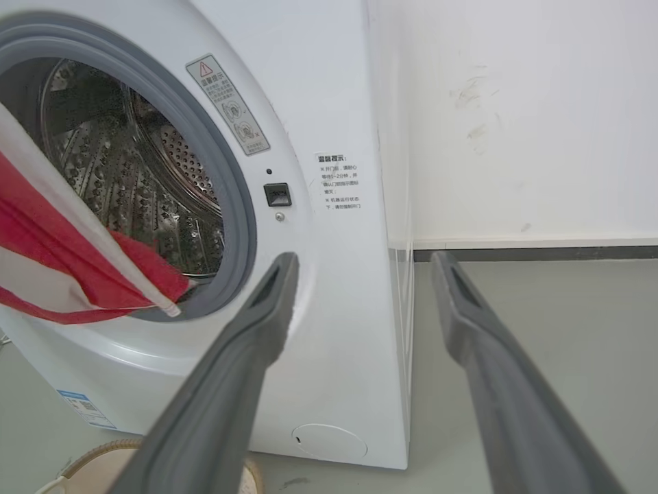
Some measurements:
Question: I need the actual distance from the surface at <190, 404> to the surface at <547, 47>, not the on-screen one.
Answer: 876 millimeters

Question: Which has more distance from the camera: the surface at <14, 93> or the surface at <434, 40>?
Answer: the surface at <434, 40>

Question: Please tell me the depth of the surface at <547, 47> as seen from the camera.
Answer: 646 millimeters

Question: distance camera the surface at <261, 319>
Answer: 85 millimeters

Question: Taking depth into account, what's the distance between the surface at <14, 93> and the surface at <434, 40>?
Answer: 715 millimeters

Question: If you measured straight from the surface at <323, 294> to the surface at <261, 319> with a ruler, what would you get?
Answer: 260 millimeters

